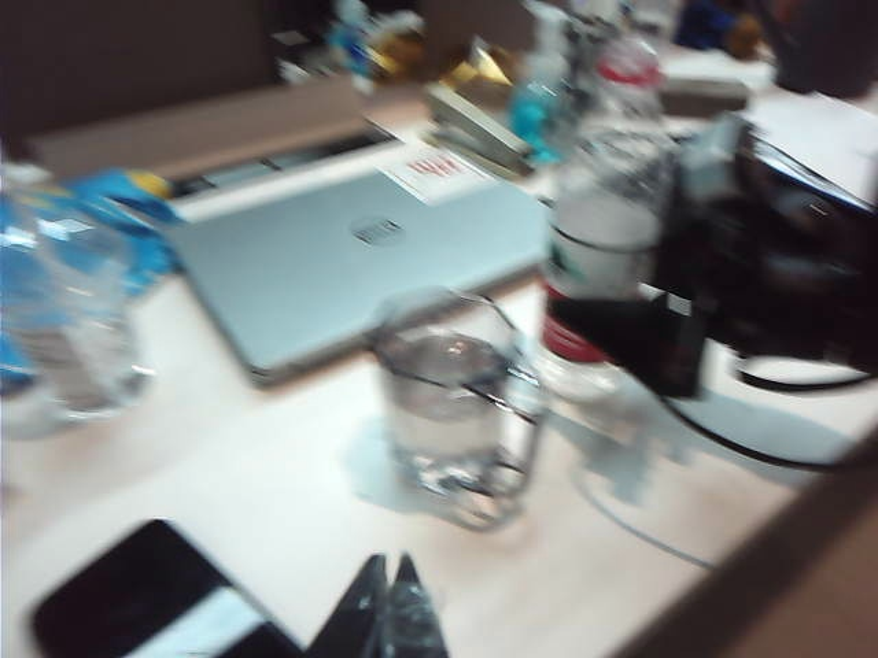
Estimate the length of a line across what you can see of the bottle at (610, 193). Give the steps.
Actual size: about 22.8 cm
Edge pixels: (565, 396), (644, 43)
Size in pixels = sqrt((644 - 565)^2 + (396 - 43)^2) = 362 px
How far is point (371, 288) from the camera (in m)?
0.500
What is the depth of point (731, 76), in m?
0.968
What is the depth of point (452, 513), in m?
0.367
